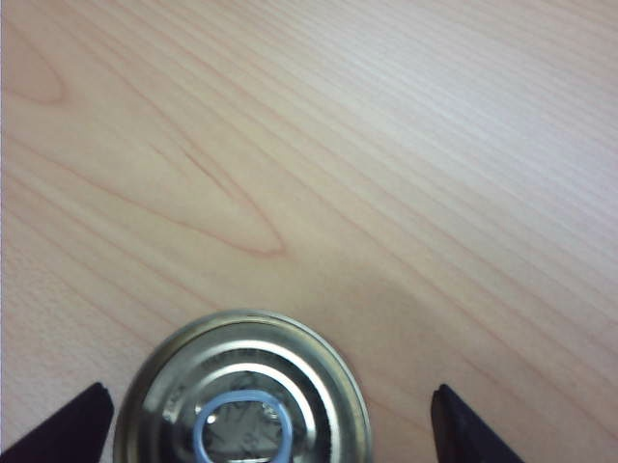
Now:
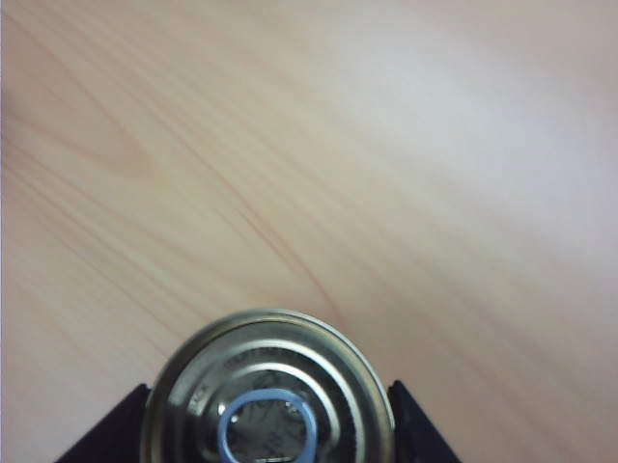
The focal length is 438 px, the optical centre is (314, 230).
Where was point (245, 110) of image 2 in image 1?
[188, 37]
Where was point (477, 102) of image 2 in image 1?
[443, 25]
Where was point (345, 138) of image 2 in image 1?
[299, 66]
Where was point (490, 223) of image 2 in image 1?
[456, 154]
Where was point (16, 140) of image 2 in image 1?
out of view
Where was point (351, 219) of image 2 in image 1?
[306, 154]
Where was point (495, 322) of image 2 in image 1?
[462, 259]
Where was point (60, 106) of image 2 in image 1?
out of view
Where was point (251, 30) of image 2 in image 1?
out of view
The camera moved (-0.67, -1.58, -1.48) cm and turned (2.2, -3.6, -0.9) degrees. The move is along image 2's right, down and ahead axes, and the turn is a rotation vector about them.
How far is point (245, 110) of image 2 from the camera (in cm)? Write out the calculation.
Same point in image 1: (188, 37)
Lens distortion: small
Without the rotation = (188, 37) rotated by (-2.2, 3.6, 0.9) degrees = (222, 58)
Disparity in y = 58 - 110 = -52 px
Pixels from centre = 58 - 230 = -172 px
Depth = (focal length · move down - pixels from centre · move ahead) / disparity = (438 · (-1.58) - (-172) · (-1.48)) / (-52) = (-692.04 - 254.56) / (-52) = -946.6 / (-52) = 18.2 cm
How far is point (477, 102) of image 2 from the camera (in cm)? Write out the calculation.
Same point in image 1: (443, 25)
Lens distortion: small
Without the rotation = (443, 25) rotated by (-2.2, 3.6, 0.9) degrees = (474, 43)
Disparity in y = 43 - 102 = -59 px
Pixels from centre = 43 - 230 = -187 px
Depth = (focal length · move down - pixels from centre · move ahead) / disparity = (438 · (-1.58) - (-187) · (-1.48)) / (-59) = (-692.04 - 276.76) / (-59) = -968.8 / (-59) = 16.4 cm
